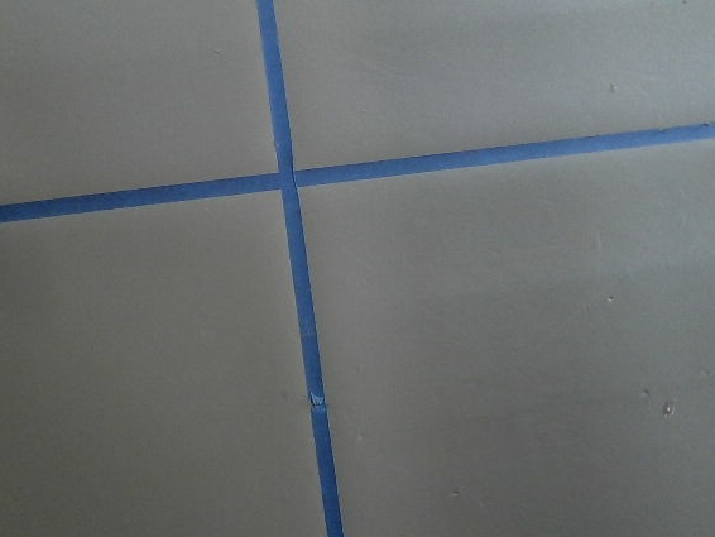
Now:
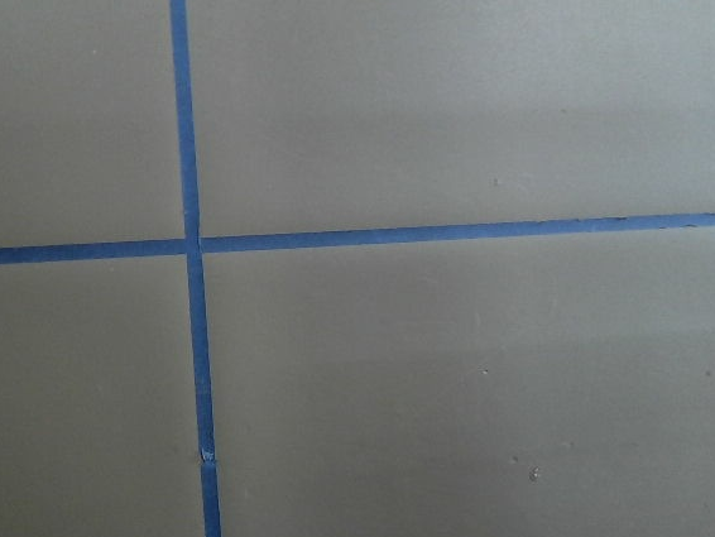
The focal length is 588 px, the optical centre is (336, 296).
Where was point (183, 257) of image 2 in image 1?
[278, 192]
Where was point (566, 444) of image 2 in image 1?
[702, 373]
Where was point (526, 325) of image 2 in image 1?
[652, 245]
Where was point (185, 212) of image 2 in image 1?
[277, 145]
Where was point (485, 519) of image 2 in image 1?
[616, 458]
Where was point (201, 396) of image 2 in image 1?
[306, 338]
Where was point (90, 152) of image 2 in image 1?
[175, 86]
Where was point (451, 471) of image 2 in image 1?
[576, 408]
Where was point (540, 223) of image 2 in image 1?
[663, 130]
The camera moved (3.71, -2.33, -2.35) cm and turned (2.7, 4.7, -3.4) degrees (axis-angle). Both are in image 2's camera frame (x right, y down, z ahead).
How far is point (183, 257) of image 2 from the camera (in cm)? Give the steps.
Match in image 1: (278, 192)
Lens distortion: small
Without the rotation = (278, 192) rotated by (-2.7, -4.7, 3.4) degrees = (235, 215)
Disparity in x = 235 − 183 = 52 px
Pixels from centre = 235 − 336 = -101 px
Depth = (focal length × move right − pixels from centre × move ahead) / disparity = (588 × 3.71 − (-101) × (-2.35)) / 52 = (2181.48 − 237.35) / 52 = 1944.13 / 52 = 37.4 cm
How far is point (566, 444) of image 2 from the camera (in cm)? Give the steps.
Match in image 1: (702, 373)
Lens distortion: small
Without the rotation = (702, 373) rotated by (-2.7, -4.7, 3.4) degrees = (635, 417)
Disparity in x = 635 − 566 = 69 px
Pixels from centre = 635 − 336 = 299 px
Depth = (focal length × move right − pixels from centre × move ahead) / disparity = (588 × 3.71 − 299 × (-2.35)) / 69 = (2181.48 − (-702.65)) / 69 = 2884.13 / 69 = 41.8 cm
